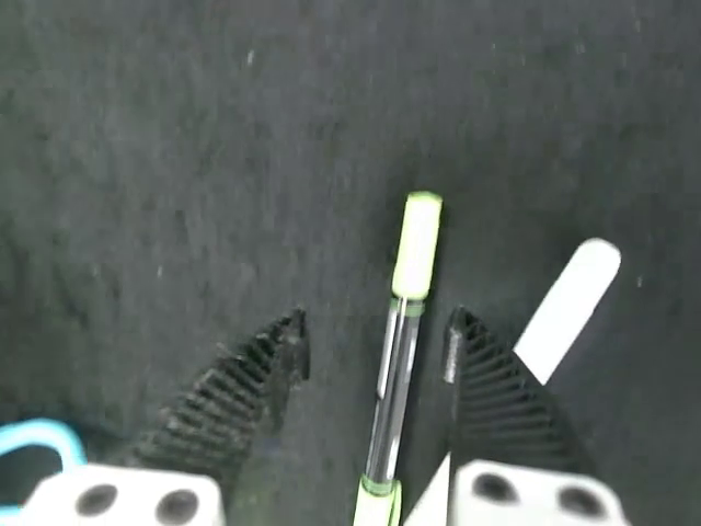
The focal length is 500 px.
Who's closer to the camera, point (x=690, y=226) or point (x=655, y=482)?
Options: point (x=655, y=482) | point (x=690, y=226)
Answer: point (x=690, y=226)
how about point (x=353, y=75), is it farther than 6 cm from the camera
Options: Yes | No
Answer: Yes
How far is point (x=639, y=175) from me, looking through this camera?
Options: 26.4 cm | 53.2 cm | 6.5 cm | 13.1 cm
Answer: 13.1 cm
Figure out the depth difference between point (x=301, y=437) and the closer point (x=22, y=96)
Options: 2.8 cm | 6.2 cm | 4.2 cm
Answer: 4.2 cm
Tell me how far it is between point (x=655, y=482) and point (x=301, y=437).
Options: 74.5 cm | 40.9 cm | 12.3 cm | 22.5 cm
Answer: 12.3 cm
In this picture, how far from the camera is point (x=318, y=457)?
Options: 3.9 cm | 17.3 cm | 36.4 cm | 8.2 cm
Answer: 17.3 cm
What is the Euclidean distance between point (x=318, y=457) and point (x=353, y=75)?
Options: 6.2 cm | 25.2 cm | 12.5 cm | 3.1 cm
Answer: 12.5 cm
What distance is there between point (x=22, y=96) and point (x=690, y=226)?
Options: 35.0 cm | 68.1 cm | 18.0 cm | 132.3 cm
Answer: 18.0 cm
